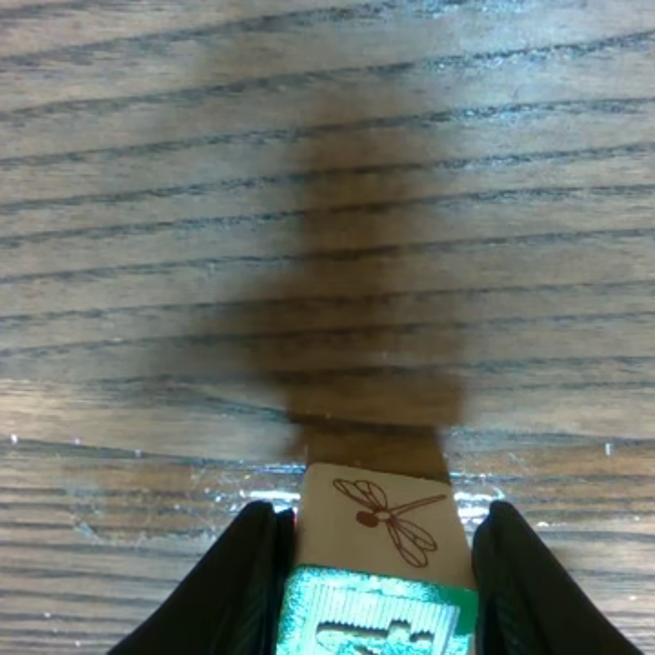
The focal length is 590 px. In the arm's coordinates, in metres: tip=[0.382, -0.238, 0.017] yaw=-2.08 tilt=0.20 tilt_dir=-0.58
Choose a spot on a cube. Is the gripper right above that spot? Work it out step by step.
Cube: at (373, 510)
Spot straight below the gripper: (359, 534)
Error right in the picture ≈ 0.003 m
Error up in the picture ≈ -0.002 m
Picture right, in the arm's axes = (cos(yaw), sin(yaw)) = (cos(-2.08), sin(-2.08)) = (-0.487, -0.873)
Picture up, in the arm's axes = (-sin(yaw), cos(yaw)) = (0.873, -0.487)
Move = error right × picture right + error up × picture up = 0.003 × (-0.487, -0.873) + (-0.002) × (0.873, -0.487) = (-0.003, -0.002) m
Target = tip + move = (0.382, -0.238) + (-0.003, -0.002) = (0.379, -0.240) m
Distance to move = √((-0.003)² + (-0.002)²) = 0.004 m
Lined up (within 0.02 m)? 0.004 < 0.02, so yes
